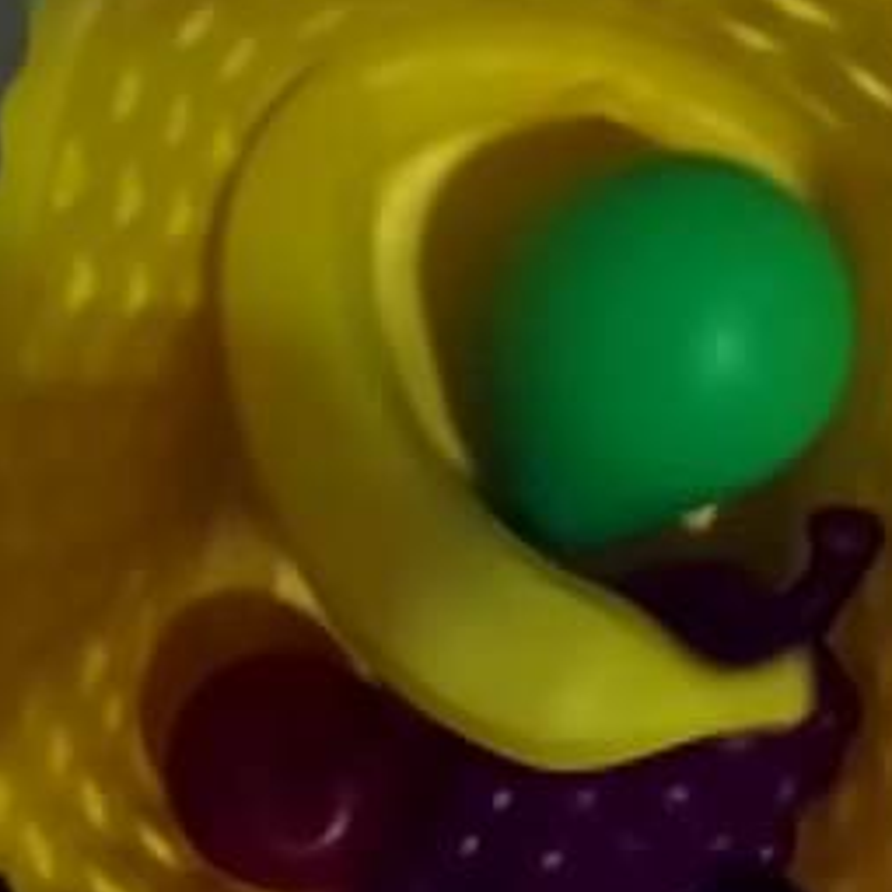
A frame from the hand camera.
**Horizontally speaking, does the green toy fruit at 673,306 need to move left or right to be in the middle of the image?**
left

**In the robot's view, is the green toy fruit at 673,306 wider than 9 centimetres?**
nope

